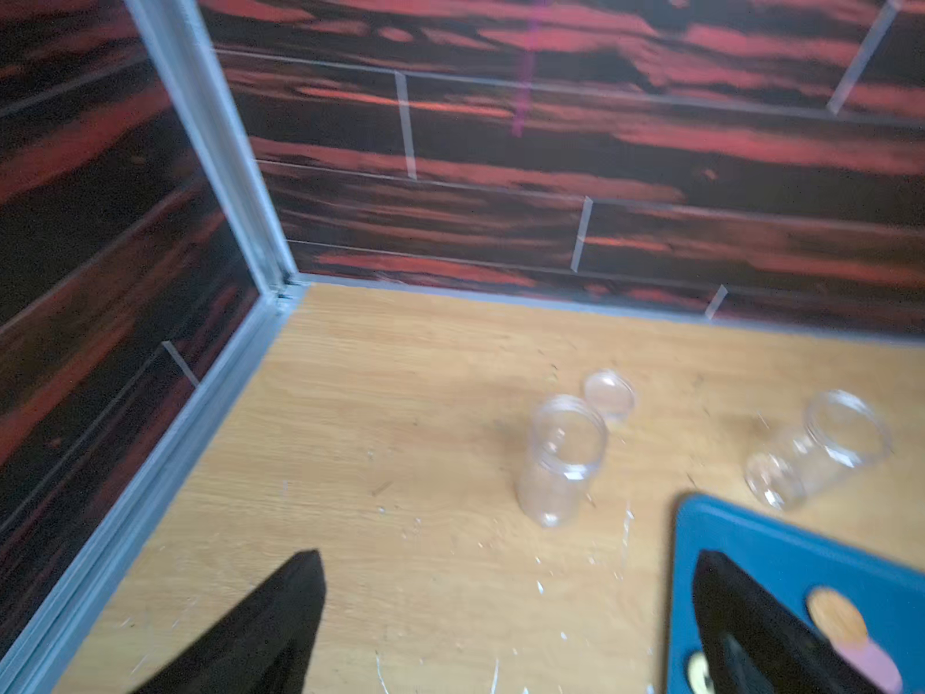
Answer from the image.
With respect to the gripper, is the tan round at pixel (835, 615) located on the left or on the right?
right
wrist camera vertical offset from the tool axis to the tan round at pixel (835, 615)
10.0 in down
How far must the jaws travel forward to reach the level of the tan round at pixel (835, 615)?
5.5 in
